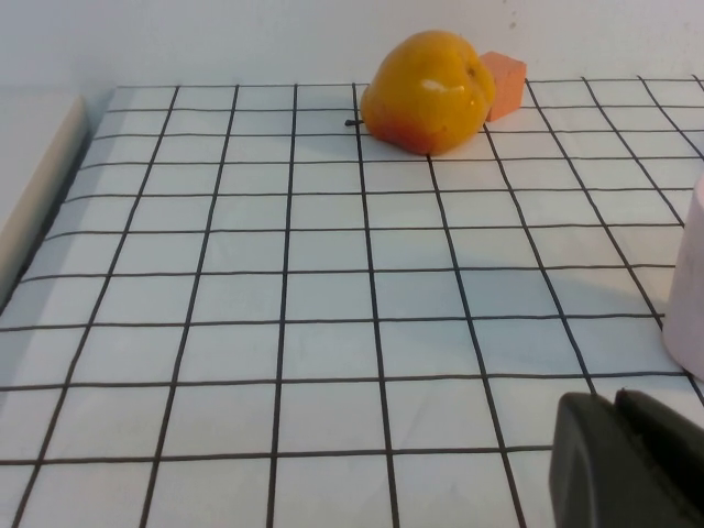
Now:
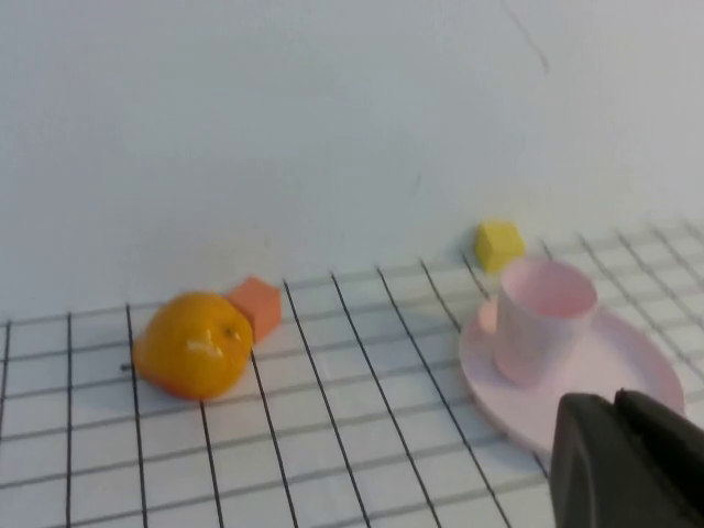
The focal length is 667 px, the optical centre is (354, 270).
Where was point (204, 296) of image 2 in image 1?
[445, 29]
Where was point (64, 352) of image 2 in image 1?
[289, 110]
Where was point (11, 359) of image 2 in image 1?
[237, 110]
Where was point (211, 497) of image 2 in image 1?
[440, 228]
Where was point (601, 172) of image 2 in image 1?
out of view
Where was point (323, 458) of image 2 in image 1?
[572, 213]
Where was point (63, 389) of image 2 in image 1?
[286, 136]
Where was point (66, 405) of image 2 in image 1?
[289, 147]
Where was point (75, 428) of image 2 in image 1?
[297, 163]
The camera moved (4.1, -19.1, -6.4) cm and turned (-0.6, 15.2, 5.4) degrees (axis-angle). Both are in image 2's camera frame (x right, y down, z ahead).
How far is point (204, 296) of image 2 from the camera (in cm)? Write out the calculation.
Match in image 1: (445, 29)
Lens distortion: small
Corrected for the turn = (445, 29) rotated by (0.6, -15.2, -5.4) degrees = (244, 21)
Disparity in y = 21 − 296 = -275 px
Pixels from centre = 21 − 270 = -249 px
Depth = (focal length × move down − pixels from centre × move ahead) ÷ disparity = (667 × (-19.1) − (-249) × (-6.4)) ÷ (-275) = (-12739.7 − 1593.6) ÷ (-275) = -14333.3 ÷ (-275) = 52.1 cm
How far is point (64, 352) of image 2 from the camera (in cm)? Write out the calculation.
Match in image 1: (289, 110)
Lens distortion: small
Corrected for the turn = (289, 110) rotated by (0.6, -15.2, -5.4) degrees = (84, 108)
Disparity in y = 108 − 352 = -244 px
Pixels from centre = 108 − 270 = -162 px
Depth = (focal length × move down − pixels from centre × move ahead) ÷ disparity = (667 × (-19.1) − (-162) × (-6.4)) ÷ (-244) = (-12739.7 − 1036.8) ÷ (-244) = -13776.5 ÷ (-244) = 56.5 cm
